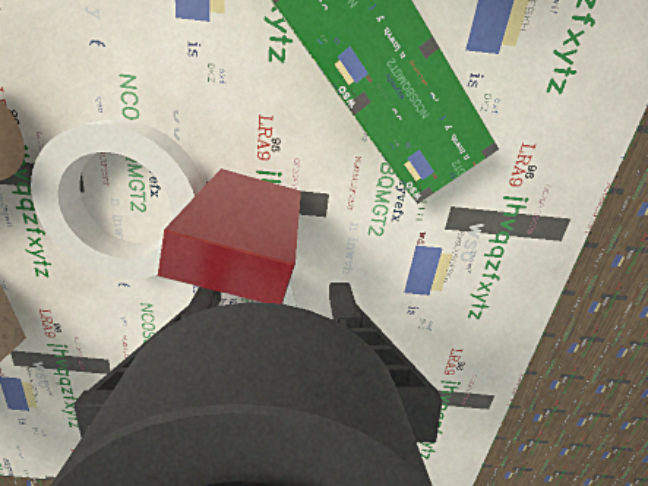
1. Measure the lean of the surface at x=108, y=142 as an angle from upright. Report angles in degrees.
90 degrees
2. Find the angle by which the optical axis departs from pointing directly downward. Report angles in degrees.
26 degrees
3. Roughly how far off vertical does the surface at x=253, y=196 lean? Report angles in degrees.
0 degrees
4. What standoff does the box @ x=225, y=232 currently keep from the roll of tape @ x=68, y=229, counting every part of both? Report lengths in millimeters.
6 millimeters
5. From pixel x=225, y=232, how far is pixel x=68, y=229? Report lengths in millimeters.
148 millimeters
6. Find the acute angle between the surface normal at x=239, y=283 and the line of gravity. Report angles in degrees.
0 degrees
